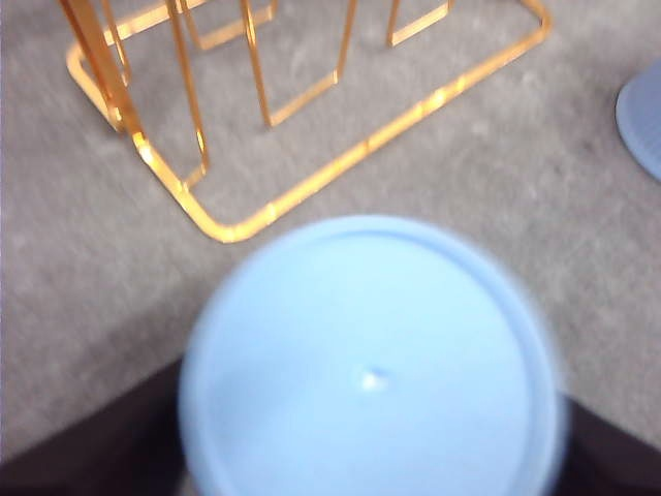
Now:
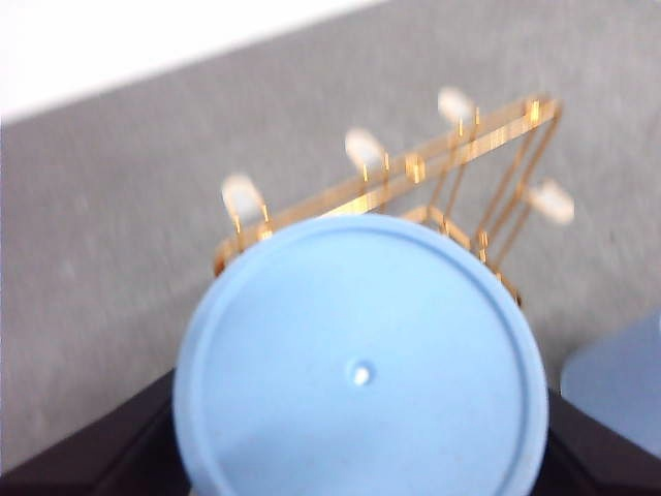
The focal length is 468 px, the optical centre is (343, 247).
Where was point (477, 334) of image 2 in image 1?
moved
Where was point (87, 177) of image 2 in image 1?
out of view
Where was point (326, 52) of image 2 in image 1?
out of view
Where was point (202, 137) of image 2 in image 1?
out of view
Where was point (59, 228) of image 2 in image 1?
out of view
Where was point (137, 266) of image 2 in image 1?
out of view
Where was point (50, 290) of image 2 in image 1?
out of view
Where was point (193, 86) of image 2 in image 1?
out of view
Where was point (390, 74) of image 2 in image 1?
out of view
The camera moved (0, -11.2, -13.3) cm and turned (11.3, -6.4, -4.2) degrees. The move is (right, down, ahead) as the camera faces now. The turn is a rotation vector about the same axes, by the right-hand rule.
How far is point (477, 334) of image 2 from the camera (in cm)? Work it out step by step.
Same point in image 1: it moved, so can't triangulate
Depth ~ 8.2 cm
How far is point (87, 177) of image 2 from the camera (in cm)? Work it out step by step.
Same point in image 1: out of view, so can't triangulate
Depth ~ 47.8 cm
